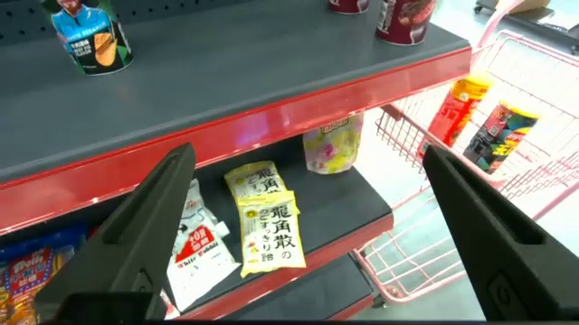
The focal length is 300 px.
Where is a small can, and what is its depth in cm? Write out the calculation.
Position in the image: (85, 22)
Edges: (63, 44), (117, 18)
Apparent size = √((117 - 63)² + (44 - 18)²) = 60 px
Real size ≈ 6.6 cm
Depth = focal length × real size / apparent size = 300 × 6.6 / 60 = 33.0 cm
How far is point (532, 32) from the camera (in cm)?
259.2
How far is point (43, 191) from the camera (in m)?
0.252
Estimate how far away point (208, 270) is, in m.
0.588
